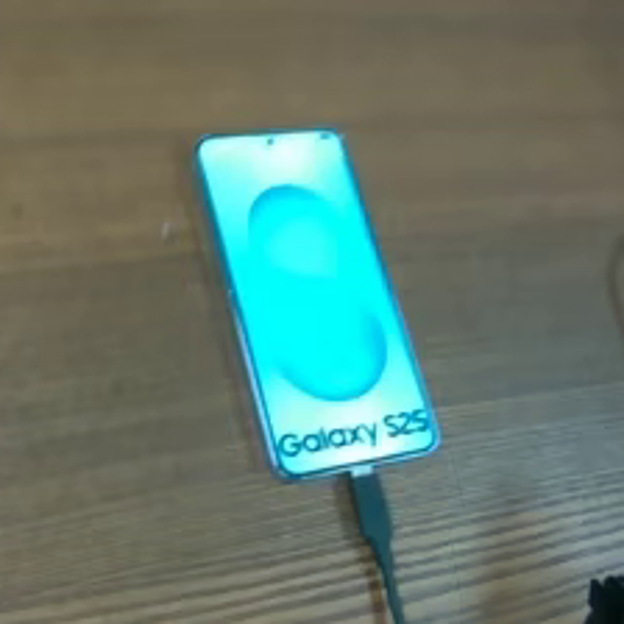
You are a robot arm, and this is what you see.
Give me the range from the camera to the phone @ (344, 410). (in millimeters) 348
